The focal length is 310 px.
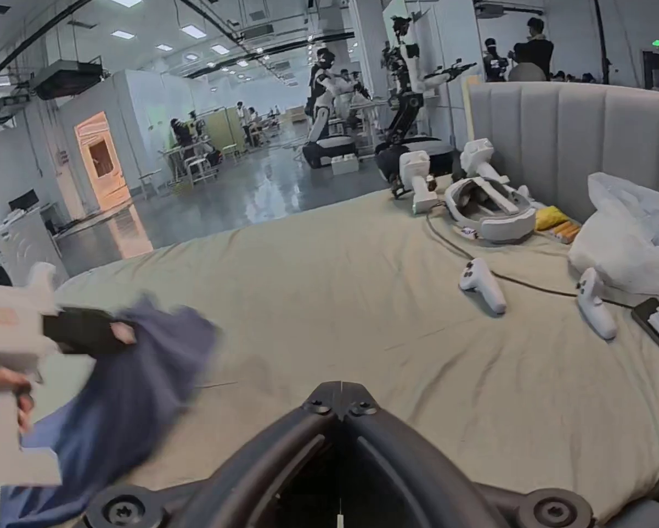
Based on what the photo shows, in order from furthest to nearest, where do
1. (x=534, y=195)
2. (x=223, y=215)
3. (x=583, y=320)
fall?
(x=223, y=215)
(x=534, y=195)
(x=583, y=320)

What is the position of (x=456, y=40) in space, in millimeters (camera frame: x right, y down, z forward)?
(1203, -2128, 2307)

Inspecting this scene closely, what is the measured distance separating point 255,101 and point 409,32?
217.20 inches

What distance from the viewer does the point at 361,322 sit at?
550mm

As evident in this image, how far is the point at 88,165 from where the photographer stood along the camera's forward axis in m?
5.651

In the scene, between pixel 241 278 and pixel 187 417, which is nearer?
pixel 187 417

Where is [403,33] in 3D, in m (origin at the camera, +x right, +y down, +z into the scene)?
(0.623, -2.006, 2.173)

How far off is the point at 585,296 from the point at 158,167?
24.776 feet

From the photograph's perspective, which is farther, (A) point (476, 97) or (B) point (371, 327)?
(A) point (476, 97)

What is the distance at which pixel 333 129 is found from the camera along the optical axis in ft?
13.395

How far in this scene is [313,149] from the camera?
3935 mm

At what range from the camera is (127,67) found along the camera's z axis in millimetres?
5503

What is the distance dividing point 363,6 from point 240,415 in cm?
657.1

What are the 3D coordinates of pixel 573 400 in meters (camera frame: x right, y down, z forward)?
(0.314, 0.184, 0.299)

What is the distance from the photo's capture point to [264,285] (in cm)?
73.5

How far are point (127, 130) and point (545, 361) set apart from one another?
25.785 feet

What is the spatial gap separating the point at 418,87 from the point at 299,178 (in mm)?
2046

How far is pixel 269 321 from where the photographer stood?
60.9 centimetres

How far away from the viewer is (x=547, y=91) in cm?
59.0

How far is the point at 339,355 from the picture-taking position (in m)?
0.491

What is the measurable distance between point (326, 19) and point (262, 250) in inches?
298.72

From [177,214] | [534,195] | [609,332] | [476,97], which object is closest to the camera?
[609,332]

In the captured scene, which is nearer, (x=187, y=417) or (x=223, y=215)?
(x=187, y=417)
